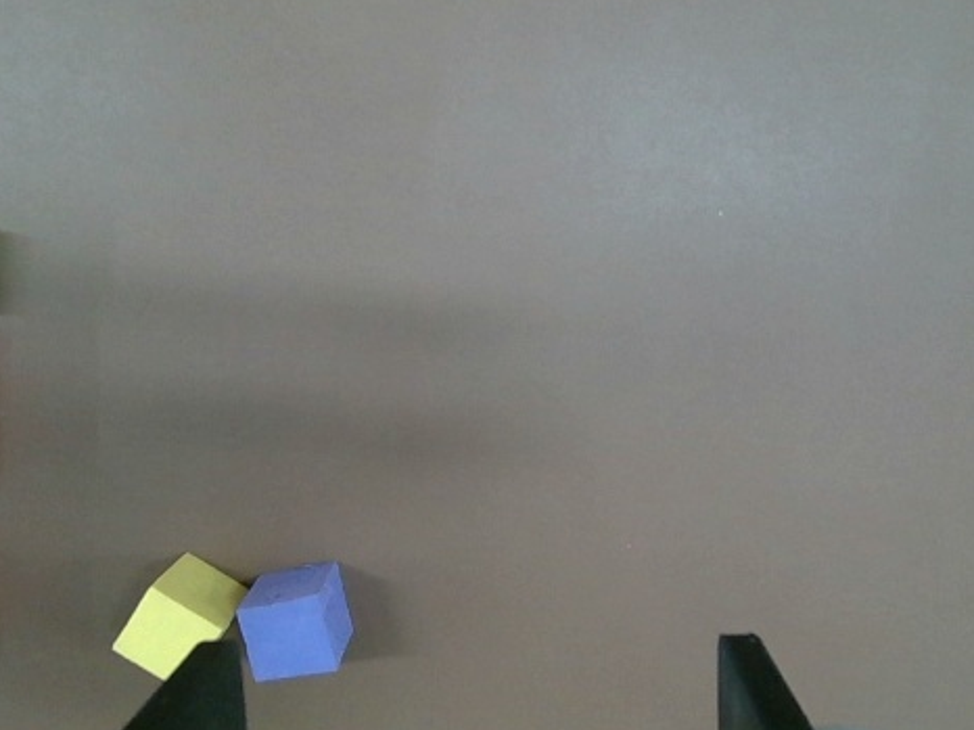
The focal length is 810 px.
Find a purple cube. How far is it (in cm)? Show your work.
Position in the image: (295, 622)
Endpoints: (243, 635), (347, 612)
Size in the image = √((347 - 243)² + (635 - 612)²) = 107 px
Real size ≈ 7.4 cm
Depth = focal length × real size / size in the image = 810 × 7.4 / 107 = 56.0 cm
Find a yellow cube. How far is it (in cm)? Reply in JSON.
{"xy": [189, 605], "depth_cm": 57.2}
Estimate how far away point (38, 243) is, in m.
0.587
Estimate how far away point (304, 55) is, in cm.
56.1
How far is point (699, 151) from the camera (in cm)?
56.8
